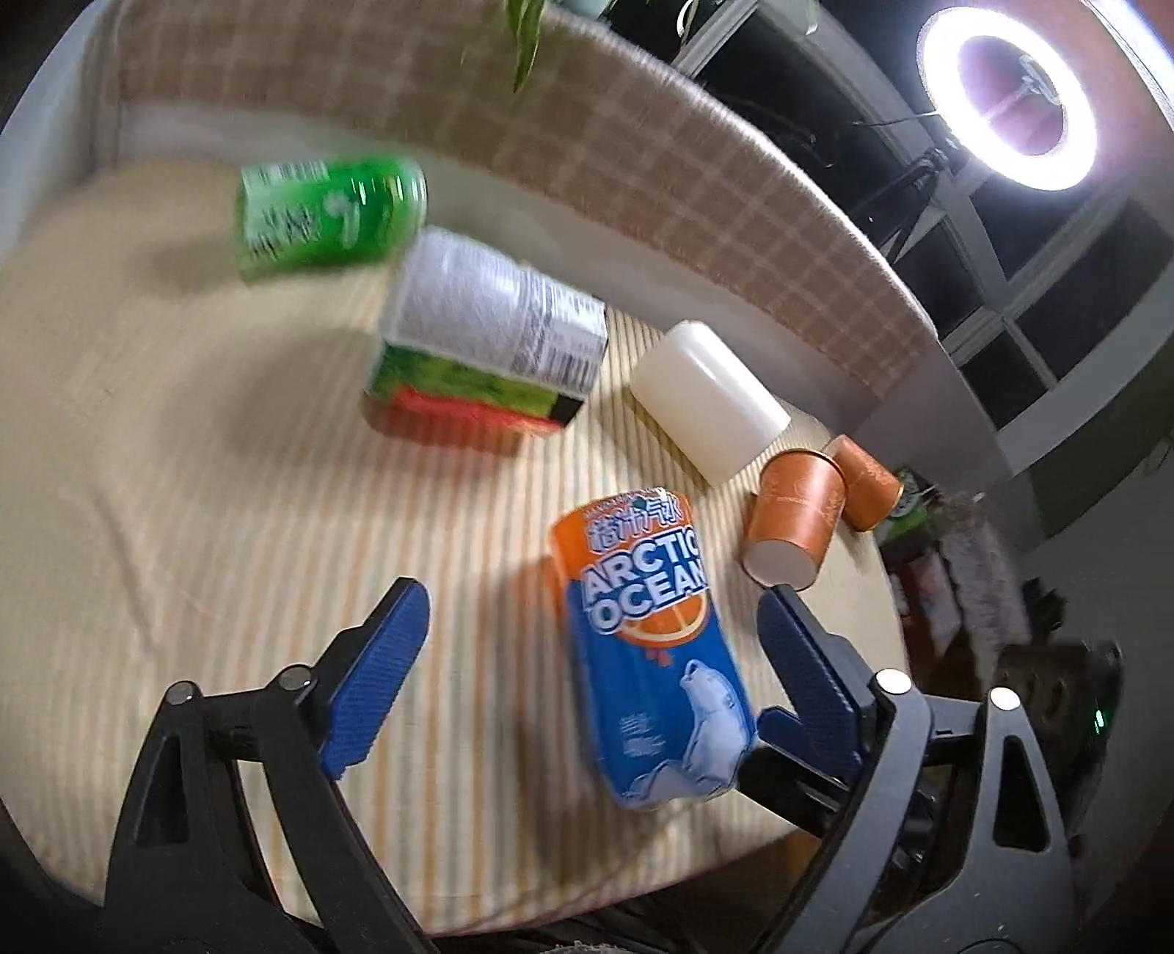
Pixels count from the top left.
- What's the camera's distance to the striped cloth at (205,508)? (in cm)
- I'd say 13.5 centimeters.
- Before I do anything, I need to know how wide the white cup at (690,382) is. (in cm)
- Best guess: 9.5 centimeters.
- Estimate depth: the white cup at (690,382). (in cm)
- Roughly 27.2 centimeters.
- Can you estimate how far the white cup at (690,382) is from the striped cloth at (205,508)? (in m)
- About 0.267 meters.
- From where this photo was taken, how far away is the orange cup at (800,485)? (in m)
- It's roughly 0.282 meters from the lens.
